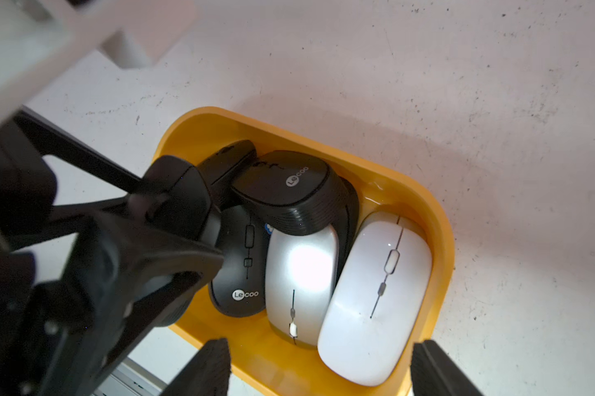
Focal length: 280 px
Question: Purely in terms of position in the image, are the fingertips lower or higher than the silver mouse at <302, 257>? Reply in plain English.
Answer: The fingertips are lower in the image.

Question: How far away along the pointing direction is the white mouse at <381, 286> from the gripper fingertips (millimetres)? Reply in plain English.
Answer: 84 mm along the approach axis.

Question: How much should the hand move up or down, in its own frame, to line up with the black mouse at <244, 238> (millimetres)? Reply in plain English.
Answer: The TCP, moving up or down in the tool frame to center on the black mouse at <244, 238>, needs to go 41 mm down.

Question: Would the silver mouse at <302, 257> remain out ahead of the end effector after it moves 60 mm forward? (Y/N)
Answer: Y.

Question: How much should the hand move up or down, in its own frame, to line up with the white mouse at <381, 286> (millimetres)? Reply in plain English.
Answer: In the end effector's frame, the vertical correction needed to align with the white mouse at <381, 286> is 48 mm down.

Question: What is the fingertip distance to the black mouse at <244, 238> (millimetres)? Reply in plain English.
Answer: 151 mm.

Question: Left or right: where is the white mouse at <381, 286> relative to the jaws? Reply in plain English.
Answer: The white mouse at <381, 286>? right.

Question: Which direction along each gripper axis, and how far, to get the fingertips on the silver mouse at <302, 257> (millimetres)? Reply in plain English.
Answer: You'd move 21 mm to the left, 43 mm down and 107 mm forward.

